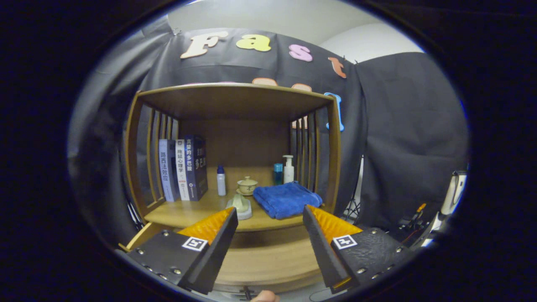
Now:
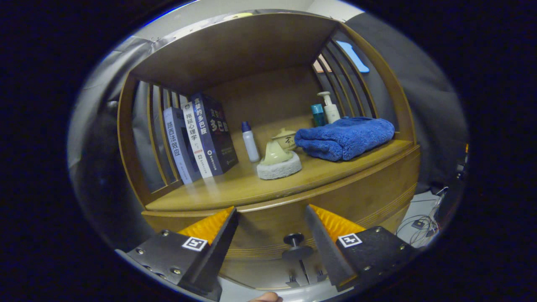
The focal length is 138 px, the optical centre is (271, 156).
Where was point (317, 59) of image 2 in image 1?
[296, 120]
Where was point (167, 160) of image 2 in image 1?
[157, 182]
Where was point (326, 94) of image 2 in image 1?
[289, 157]
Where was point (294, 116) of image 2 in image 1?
[260, 166]
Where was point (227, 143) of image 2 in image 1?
[203, 175]
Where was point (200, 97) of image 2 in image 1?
[192, 139]
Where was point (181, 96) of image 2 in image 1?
[174, 120]
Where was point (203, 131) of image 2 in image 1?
[189, 169]
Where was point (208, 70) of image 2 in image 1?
[205, 110]
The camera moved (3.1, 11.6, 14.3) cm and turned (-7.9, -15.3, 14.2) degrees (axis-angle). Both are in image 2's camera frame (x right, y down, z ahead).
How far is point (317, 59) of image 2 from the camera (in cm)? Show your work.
Match in image 1: (296, 120)
Lens distortion: too large to triangulate
Estimated depth ≈ 35.5 cm
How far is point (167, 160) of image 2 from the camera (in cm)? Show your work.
Match in image 1: (157, 182)
Lens distortion: too large to triangulate
Estimated depth ≈ 29.3 cm
